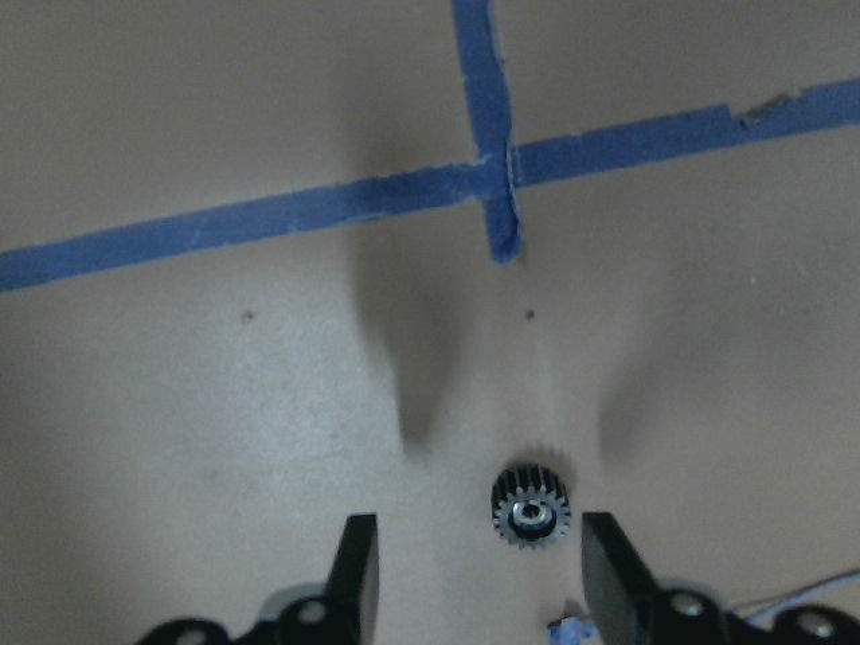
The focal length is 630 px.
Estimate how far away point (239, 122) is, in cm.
15.1
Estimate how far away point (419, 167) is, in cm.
15.3
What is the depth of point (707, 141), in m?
0.149
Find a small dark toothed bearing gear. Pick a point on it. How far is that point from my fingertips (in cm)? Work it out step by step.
Where the fingertips would meet: at (478, 547), depth ≈ 16.0 cm
Small dark toothed bearing gear: at (530, 496), depth ≈ 17.3 cm
Ahead = object depth − fingertip depth = 17.3 − 16.0 = 1.3 cm
Right of the fingertips ≈ 1.5 cm
Down from the fingertips ≈ -0.9 cm
Distance = √(ahead² + right² + down²) = √(1.3² + 1.5² + (-0.9)²) = 2.2 cm
